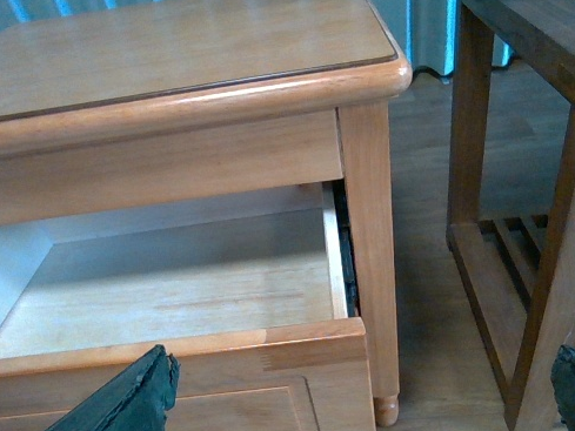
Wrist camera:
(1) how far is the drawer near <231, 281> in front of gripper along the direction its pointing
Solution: Roughly 31.2 centimetres ahead of the tips.
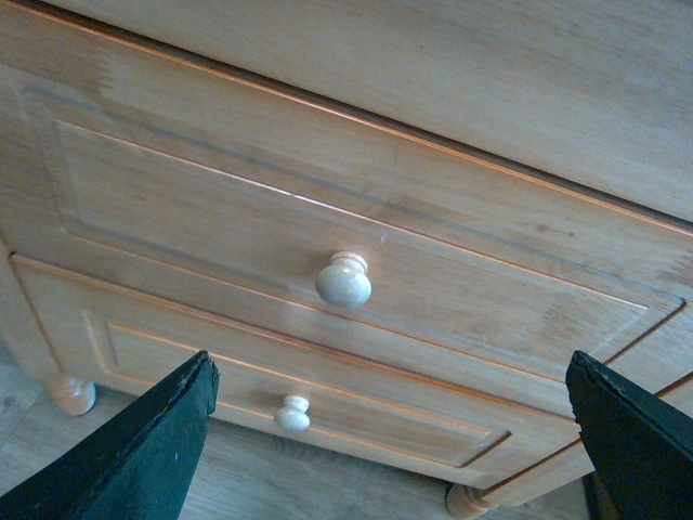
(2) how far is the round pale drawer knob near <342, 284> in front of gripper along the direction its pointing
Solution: Roughly 8.3 centimetres ahead of the tips.
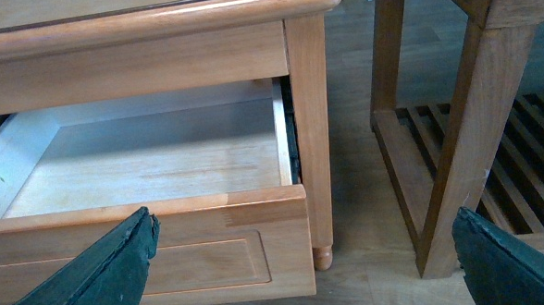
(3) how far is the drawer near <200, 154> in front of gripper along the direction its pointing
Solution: Roughly 31.5 centimetres ahead of the tips.
